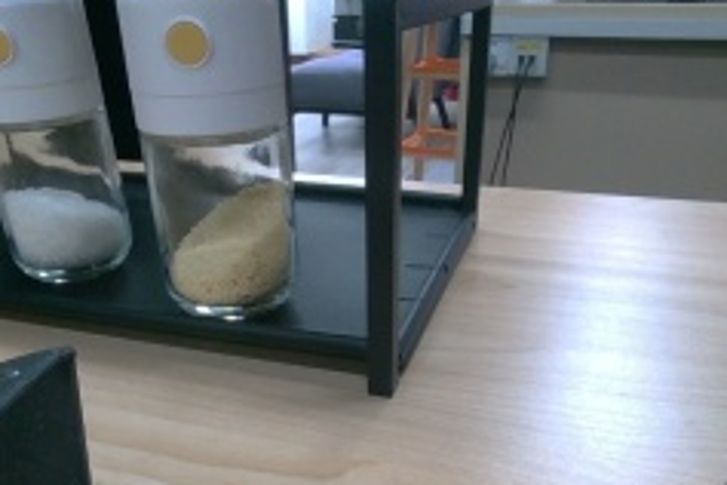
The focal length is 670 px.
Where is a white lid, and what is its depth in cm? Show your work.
Location: (200, 35)
Edges: (127, 67), (283, 57)
Size in the image = sqrt((283 - 127)^2 + (67 - 57)^2) = 156 px
Physical size: about 5.7 cm
Distance = focal length * physical size / size in the image = 670 * 5.7 / 156 = 24.5 cm
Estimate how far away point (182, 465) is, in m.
0.225
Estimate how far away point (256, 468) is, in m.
0.223
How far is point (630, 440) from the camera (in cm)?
23.3
